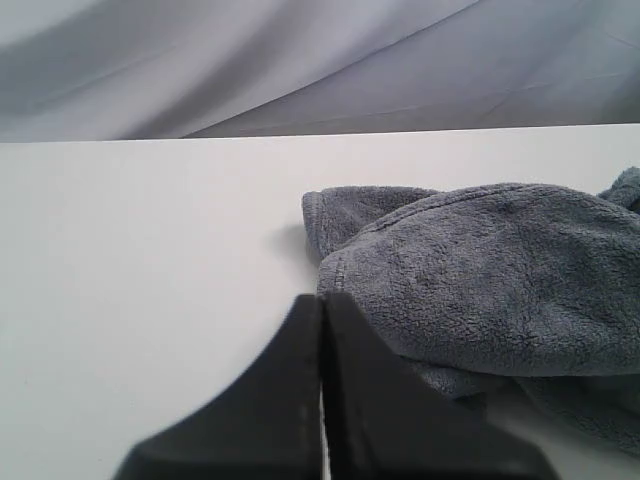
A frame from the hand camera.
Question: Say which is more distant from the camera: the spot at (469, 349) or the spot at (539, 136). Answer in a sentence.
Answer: Checking the spot at (469, 349) against the spot at (539, 136), the farther from the camera turns out to be the spot at (539, 136).

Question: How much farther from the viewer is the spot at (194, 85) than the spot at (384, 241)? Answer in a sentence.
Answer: Along the depth axis, the spot at (194, 85) lies beyond the spot at (384, 241) by 31.7 inches.

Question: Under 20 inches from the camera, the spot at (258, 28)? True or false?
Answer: false

